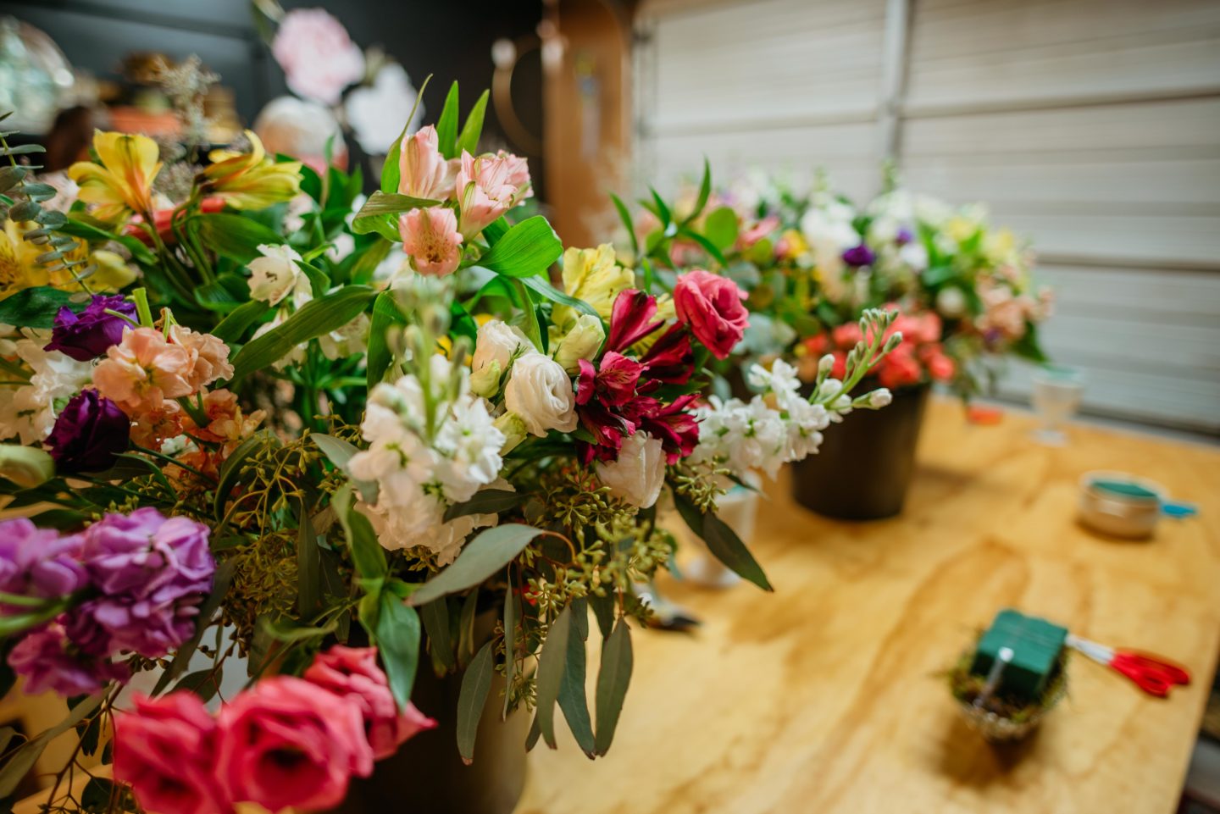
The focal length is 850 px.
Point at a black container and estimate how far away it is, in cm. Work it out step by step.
Pixel: (864, 462)
Edge pixels: (814, 510), (930, 388)
Size in pixels = √((930 - 814)² + (510 - 388)²) = 168 px
True size ≈ 19.3 cm
Depth = focal length × true size / size in pixels = 850 × 19.3 / 168 = 97.6 cm
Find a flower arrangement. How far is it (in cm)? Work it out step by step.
Pixel: (858, 274)
Edge pixels: (623, 218), (1045, 318)
Size in pixels = √((1045 - 623)² + (318 - 218)²) = 434 px
True size ≈ 48.9 cm
Depth = focal length × true size / size in pixels = 850 × 48.9 / 434 = 95.8 cm
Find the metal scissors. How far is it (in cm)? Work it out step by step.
Pixel: (1134, 667)
Edge pixels: (1067, 639), (1184, 684)
Size in pixels = √((1184 - 1067)² + (684 - 639)²) = 125 px
True size ≈ 11.0 cm
Depth = focal length × true size / size in pixels = 850 × 11.0 / 125 = 74.8 cm
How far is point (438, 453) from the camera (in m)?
0.39
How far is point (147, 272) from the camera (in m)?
0.56
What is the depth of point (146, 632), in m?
0.38
